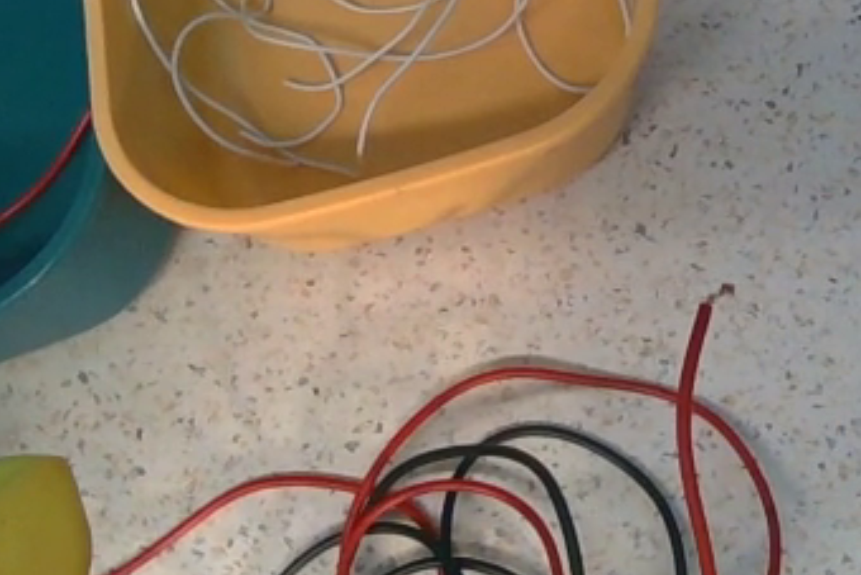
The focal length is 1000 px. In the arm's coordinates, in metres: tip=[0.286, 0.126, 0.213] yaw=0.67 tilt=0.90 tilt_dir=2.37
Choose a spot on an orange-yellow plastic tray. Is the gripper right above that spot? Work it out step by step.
Orange-yellow plastic tray: pixel (482, 188)
Going straight down, the gripper lands at: (691, 568)
Gap right in the picture ≈ -0.051 m
Gap up in the picture ≈ 0.099 m
Picture right, in the arm's axes = (cos(yaw), sin(yaw)) = (cos(0.67), sin(0.67)) = (0.784, 0.621)
Picture up, in the arm's axes = (-sin(yaw), cos(yaw)) = (-0.621, 0.784)
Move = gap right · picture right + gap up · picture up = -0.051 · (0.784, 0.621) + 0.099 · (-0.621, 0.784) = (-0.101, 0.046) m
Target = tip + move = (0.286, 0.126) + (-0.101, 0.046) = (0.185, 0.172) m
Distance to move = √((-0.101)² + 0.046²) = 0.111 m
Lined up (within 0.02 m)? 0.111 ≥ 0.02, so no
